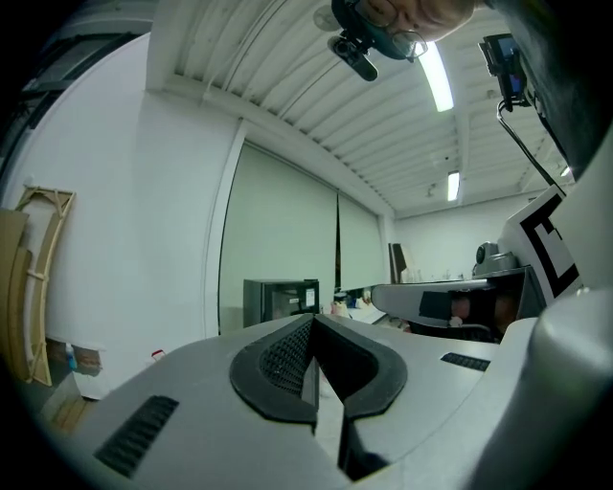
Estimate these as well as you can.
<question>Check the photo: how much farther is the spot at pixel (372, 153) than the spot at pixel (317, 284)? Spell it out.</question>
<answer>One hundred five centimetres.</answer>
<question>What is the direct line distance between the spot at pixel (421, 203) and the spot at pixel (388, 192)? Spell it out.</question>
<answer>One hundred twenty-eight centimetres.</answer>
<question>What's the length of the vector from the spot at pixel (372, 153) to the spot at pixel (321, 232)? Spell it out.</question>
<answer>One hundred fifty-two centimetres.</answer>
<question>Looking at this photo, what's the depth of the spot at pixel (321, 232)? Spell it out.</question>
<answer>Two hundred fifteen centimetres.</answer>
<question>Estimate depth: the spot at pixel (317, 308). Spell it out.</question>
<answer>Ninety-two centimetres.</answer>
<question>Check if the spot at pixel (358, 248) is closer to camera than the spot at pixel (421, 203).</question>
<answer>Yes.</answer>
<question>How far is the spot at pixel (358, 248) to the spot at pixel (317, 284)? Spell it out.</question>
<answer>Two hundred four centimetres.</answer>
